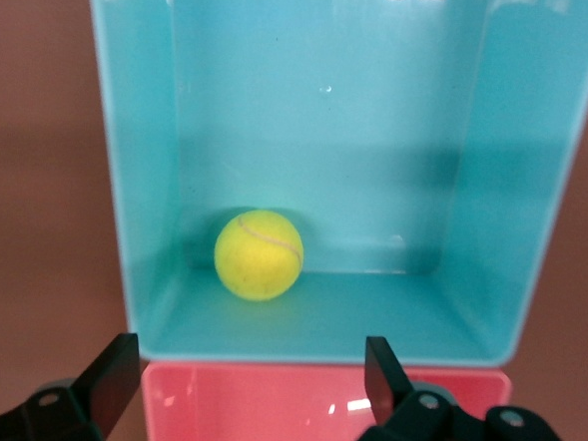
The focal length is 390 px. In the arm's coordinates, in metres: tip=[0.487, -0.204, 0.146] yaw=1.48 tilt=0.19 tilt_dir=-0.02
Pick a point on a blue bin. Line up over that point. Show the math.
Blue bin: at (138, 163)
Spot straight below the gripper: (261, 243)
Error right in the picture ≈ -0.070 m
Error up in the picture ≈ 0.062 m
Picture right, in the arm's axes = (cos(yaw), sin(yaw)) = (cos(1.48), sin(1.48)) = (0.091, 0.996)
Picture up, in the arm's axes = (-sin(yaw), cos(yaw)) = (-0.996, 0.091)
Move = error right * picture right + error up * picture up = -0.070 * (0.091, 0.996) + 0.062 * (-0.996, 0.091) = (-0.068, -0.064) m
New position = tip + move = (0.487, -0.204) + (-0.068, -0.064) = (0.419, -0.268) m
Distance to move = sqrt((-0.068)^2 + (-0.064)^2) = 0.093 m
Lined up to begin with (within 0.02 m)? 0.093 >= 0.02, so no
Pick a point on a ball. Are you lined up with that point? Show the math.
Ball: at (259, 254)
Spot straight below the gripper: (261, 243)
Error right in the picture ≈ -0.002 m
Error up in the picture ≈ -0.008 m
Picture right, in the arm's axes = (cos(yaw), sin(yaw)) = (cos(1.48), sin(1.48)) = (0.091, 0.996)
Picture up, in the arm's axes = (-sin(yaw), cos(yaw)) = (-0.996, 0.091)
Move = error right * picture right + error up * picture up = -0.002 * (0.091, 0.996) + (-0.008) * (-0.996, 0.091) = (0.008, -0.003) m
New position = tip + move = (0.487, -0.204) + (0.008, -0.003) = (0.495, -0.207) m
Distance to move = sqrt(0.008^2 + (-0.003)^2) = 0.009 m
Lined up (within 0.02 m)? 0.009 < 0.02, so yes
